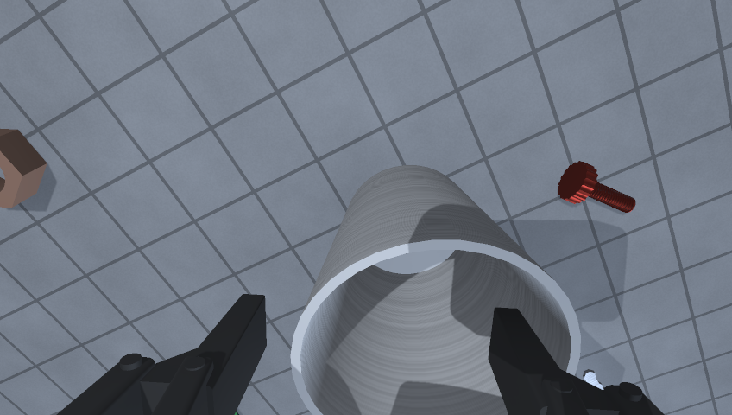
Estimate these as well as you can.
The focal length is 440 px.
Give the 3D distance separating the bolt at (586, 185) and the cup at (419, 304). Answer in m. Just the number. 0.093
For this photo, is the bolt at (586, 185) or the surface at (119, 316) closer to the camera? bolt at (586, 185)
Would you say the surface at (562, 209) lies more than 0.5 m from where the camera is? no
